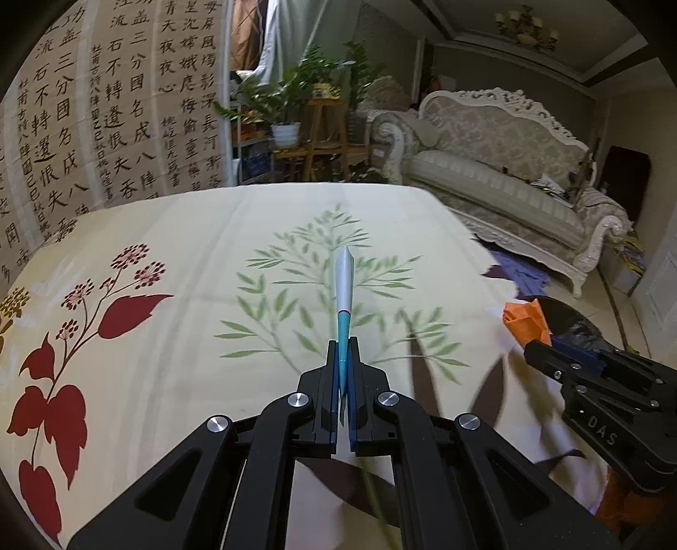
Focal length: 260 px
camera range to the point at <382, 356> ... 18 centimetres
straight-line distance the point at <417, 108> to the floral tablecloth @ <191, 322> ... 436 centimetres
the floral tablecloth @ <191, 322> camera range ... 18 centimetres
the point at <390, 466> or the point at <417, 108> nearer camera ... the point at <390, 466>
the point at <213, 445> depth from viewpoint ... 6 centimetres
